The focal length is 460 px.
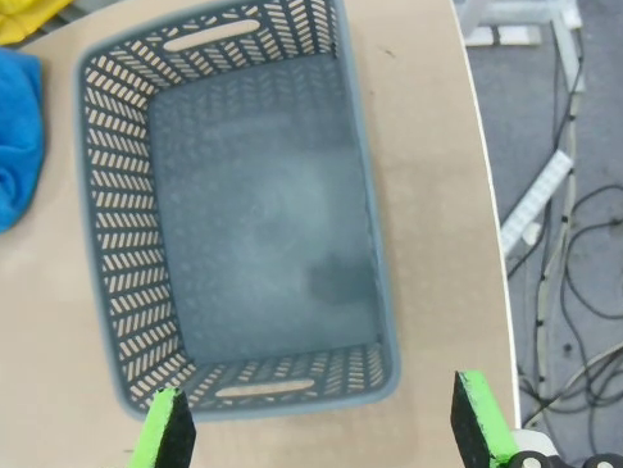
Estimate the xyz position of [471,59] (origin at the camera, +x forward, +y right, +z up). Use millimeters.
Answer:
(1252, 457, 520)

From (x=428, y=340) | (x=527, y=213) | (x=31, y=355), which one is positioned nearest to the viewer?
(x=428, y=340)

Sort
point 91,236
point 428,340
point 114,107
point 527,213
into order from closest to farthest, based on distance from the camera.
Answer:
point 91,236 < point 114,107 < point 428,340 < point 527,213

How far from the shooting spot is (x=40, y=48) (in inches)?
18.79

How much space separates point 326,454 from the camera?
43.7 cm

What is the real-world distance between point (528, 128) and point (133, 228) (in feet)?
3.881

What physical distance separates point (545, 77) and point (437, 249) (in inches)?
43.38

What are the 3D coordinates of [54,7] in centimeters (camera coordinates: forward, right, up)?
(58.2, -39.7, 35.4)

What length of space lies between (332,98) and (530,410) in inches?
48.45

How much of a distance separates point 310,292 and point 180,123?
8.35 inches

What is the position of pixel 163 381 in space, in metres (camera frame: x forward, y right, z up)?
(0.385, -0.133, -0.128)

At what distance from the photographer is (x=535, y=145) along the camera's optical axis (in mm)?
1230

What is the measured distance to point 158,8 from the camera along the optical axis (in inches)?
17.89

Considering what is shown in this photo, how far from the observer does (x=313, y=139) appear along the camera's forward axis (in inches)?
16.95

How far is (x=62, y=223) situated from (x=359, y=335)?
1.133 feet

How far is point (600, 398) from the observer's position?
1.205 metres

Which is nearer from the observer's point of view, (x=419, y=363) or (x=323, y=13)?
(x=323, y=13)

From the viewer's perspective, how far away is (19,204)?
45.9 centimetres

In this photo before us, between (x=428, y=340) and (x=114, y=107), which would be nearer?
(x=114, y=107)

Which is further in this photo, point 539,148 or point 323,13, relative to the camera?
point 539,148

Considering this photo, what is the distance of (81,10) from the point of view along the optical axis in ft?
2.089

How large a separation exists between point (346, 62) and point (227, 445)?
0.385 metres

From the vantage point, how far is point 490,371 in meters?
0.413
